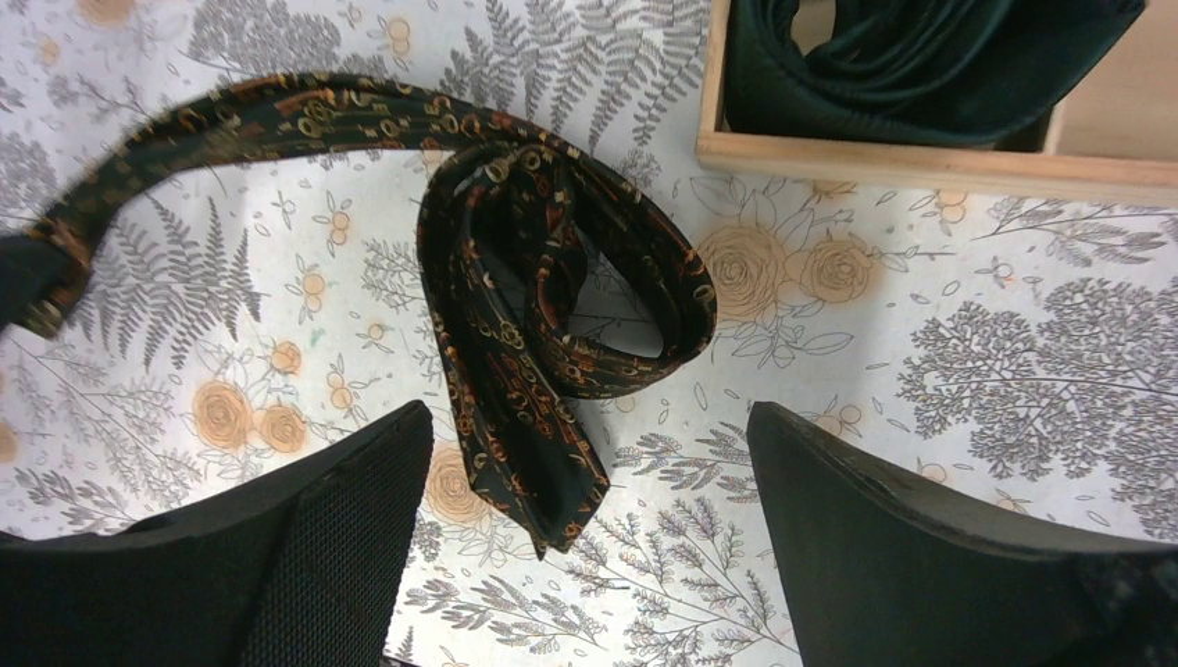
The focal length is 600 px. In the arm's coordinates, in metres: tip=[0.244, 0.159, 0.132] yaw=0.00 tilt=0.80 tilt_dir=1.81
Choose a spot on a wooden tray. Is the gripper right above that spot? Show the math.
Wooden tray: at (1123, 173)
Going straight down, the gripper lands at: (645, 368)
Gap right in the picture ~ 0.149 m
Gap up in the picture ~ 0.066 m
Picture right, in the arm's axes = (cos(yaw), sin(yaw)) = (cos(0.00), sin(0.00)) = (1.000, 0.000)
Picture up, in the arm's axes = (-sin(yaw), cos(yaw)) = (0.000, 1.000)
Move = gap right * picture right + gap up * picture up = 0.149 * (1.000, 0.000) + 0.066 * (0.000, 1.000) = (0.149, 0.066) m
Goal = tip + move = (0.244, 0.159) + (0.149, 0.066) = (0.393, 0.225) m
Distance to move = sqrt(0.149**2 + 0.066**2) = 0.163 m
Lined up (within 0.02 m)? 0.163 >= 0.02, so no
